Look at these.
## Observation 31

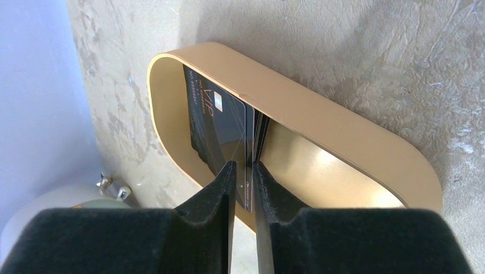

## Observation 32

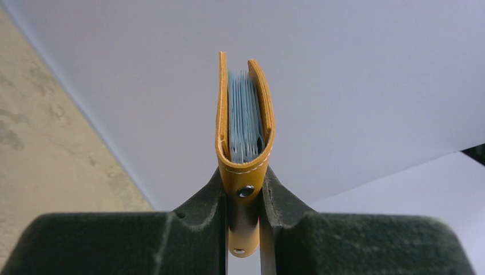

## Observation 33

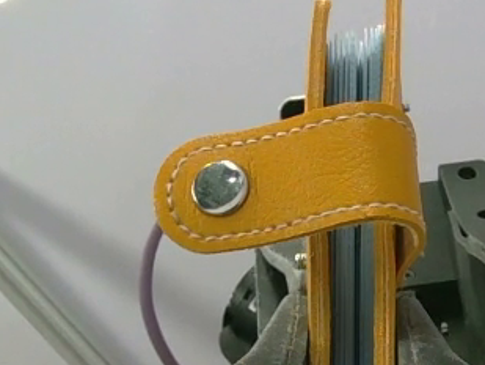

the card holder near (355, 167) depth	116 mm
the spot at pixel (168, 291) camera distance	828 mm
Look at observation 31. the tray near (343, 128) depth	114 mm
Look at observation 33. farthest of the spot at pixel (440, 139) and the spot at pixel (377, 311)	The spot at pixel (440, 139)
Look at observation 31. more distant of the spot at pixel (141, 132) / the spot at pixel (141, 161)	The spot at pixel (141, 161)
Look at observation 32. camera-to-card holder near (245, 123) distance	101 mm
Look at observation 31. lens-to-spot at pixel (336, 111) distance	124 mm
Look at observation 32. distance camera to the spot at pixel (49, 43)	552 mm
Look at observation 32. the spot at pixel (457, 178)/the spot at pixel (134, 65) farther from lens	The spot at pixel (457, 178)
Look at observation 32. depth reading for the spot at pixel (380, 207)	714 mm
